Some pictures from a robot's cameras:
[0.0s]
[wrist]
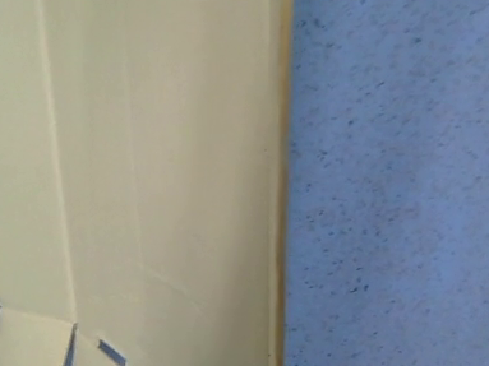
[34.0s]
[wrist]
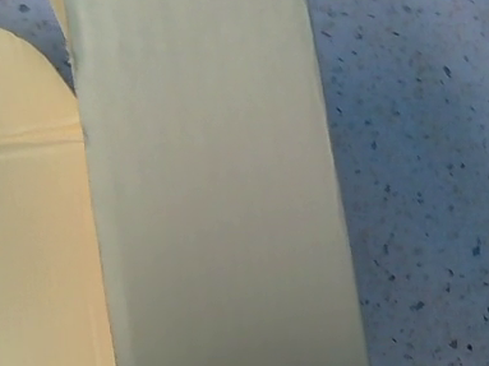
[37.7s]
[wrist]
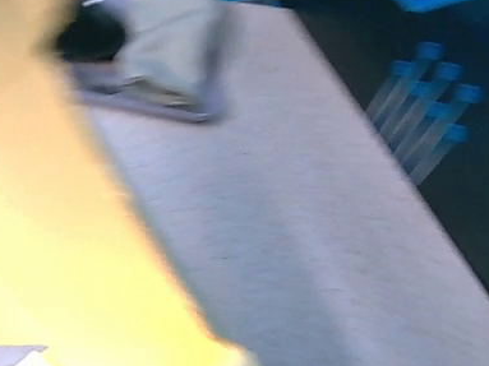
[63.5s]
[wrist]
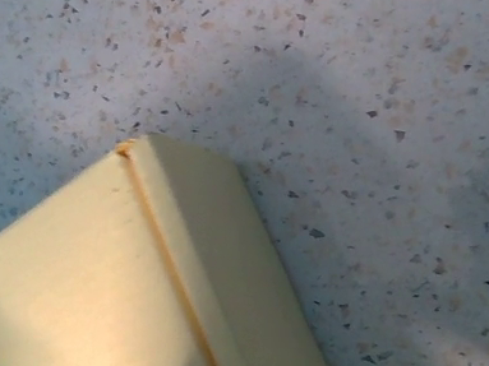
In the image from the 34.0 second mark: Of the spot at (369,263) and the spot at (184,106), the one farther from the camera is the spot at (369,263).
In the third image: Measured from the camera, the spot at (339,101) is six hundred seventy-four millimetres away.
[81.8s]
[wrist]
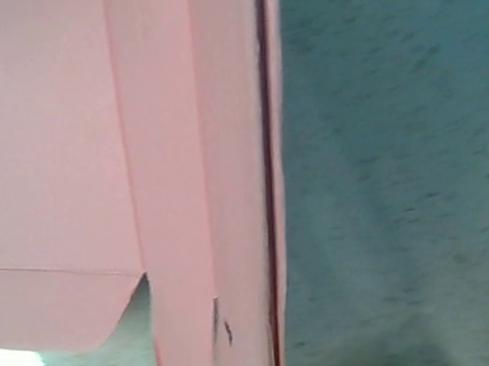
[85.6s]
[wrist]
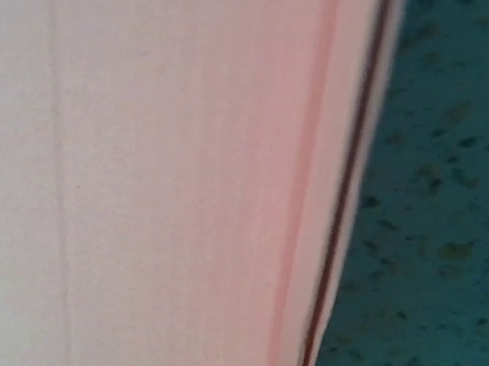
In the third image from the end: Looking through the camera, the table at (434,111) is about one hundred fourteen millimetres away.
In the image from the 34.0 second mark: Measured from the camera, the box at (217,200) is seventy-three millimetres away.
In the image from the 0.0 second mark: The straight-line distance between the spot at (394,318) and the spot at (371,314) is twenty-five millimetres.
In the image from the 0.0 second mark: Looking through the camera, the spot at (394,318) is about three hundred forty-seven millimetres away.
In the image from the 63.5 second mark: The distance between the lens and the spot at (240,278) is one hundred nineteen millimetres.
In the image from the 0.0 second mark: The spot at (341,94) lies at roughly three hundred ten millimetres from the camera.
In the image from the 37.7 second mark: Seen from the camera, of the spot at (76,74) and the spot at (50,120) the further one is the spot at (76,74).
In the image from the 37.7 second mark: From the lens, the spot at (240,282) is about four hundred twenty-two millimetres away.
